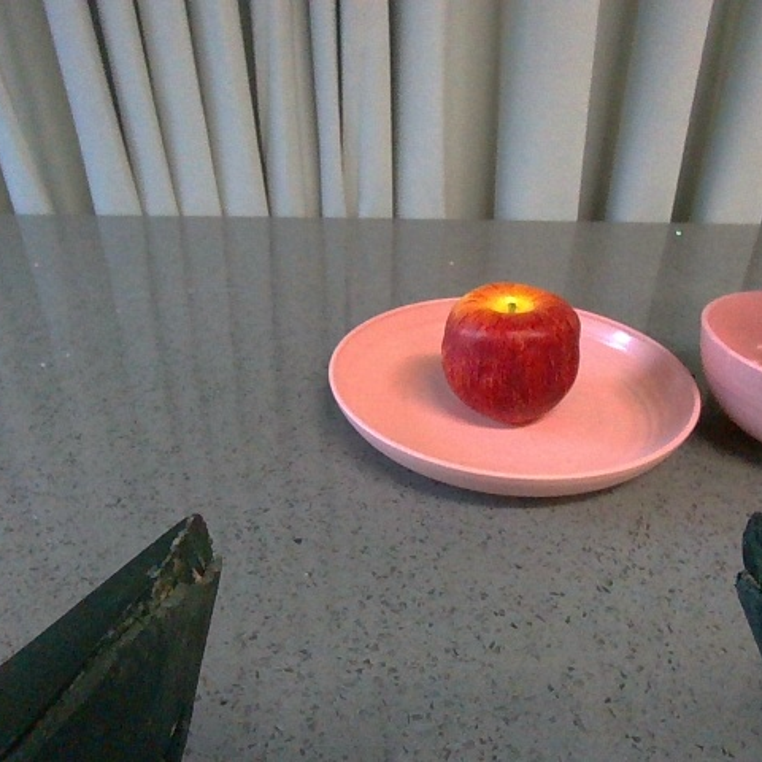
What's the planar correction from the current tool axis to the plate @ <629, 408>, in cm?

right by 11.2 centimeters, down by 11.3 centimeters

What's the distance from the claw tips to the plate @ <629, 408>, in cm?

27.0 centimeters

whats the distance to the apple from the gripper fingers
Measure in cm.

20.9 centimeters

